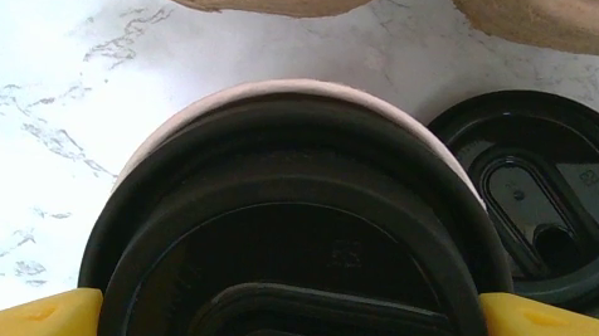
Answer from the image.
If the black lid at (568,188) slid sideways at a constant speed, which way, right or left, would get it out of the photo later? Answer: Left.
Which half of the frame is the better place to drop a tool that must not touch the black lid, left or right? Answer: Left.
